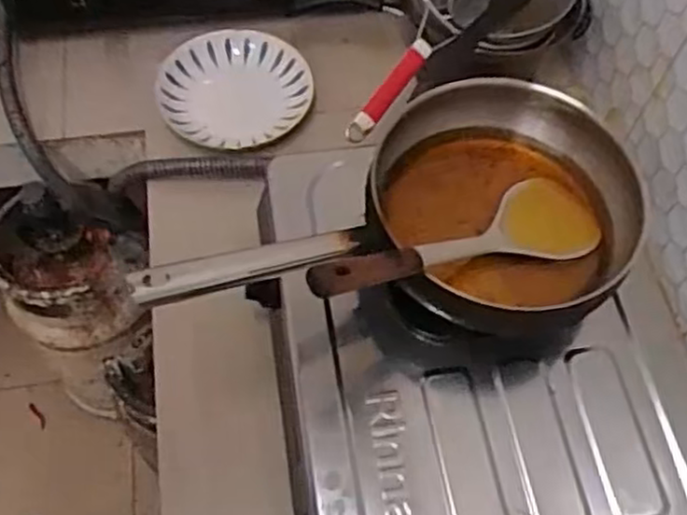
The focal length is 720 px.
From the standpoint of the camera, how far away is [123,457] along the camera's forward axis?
1524 mm

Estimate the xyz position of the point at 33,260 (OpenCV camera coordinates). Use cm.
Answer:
(-51.3, 0.5, 119.4)

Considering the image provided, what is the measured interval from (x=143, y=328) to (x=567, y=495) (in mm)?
762

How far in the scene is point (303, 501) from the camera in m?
0.642

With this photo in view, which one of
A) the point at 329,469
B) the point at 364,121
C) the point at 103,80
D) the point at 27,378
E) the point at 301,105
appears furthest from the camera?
the point at 27,378

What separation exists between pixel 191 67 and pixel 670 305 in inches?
27.82

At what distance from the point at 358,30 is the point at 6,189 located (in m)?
0.568

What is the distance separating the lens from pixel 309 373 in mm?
804

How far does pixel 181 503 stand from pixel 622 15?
0.797 m

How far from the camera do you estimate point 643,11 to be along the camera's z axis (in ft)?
2.863

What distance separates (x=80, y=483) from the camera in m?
1.508

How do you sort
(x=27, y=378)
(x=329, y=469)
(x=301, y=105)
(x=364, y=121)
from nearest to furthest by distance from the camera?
(x=329, y=469) → (x=364, y=121) → (x=301, y=105) → (x=27, y=378)

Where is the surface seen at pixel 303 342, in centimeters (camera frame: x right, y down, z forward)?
(-4.5, 9.6, 81.6)

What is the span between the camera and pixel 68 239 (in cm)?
116.0

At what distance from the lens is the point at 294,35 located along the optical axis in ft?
3.584

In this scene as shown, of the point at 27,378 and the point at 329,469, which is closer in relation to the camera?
the point at 329,469

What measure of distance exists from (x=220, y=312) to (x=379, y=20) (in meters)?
0.484

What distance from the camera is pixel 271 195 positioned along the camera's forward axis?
2.634 ft

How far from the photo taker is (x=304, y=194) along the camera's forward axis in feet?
2.634

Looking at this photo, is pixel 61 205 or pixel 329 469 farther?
pixel 61 205

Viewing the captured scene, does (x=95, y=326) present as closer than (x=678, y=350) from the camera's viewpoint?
No

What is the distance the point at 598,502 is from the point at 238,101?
675 millimetres

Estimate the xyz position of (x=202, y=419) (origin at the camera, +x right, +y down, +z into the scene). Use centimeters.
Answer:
(-16.5, 18.8, 84.1)
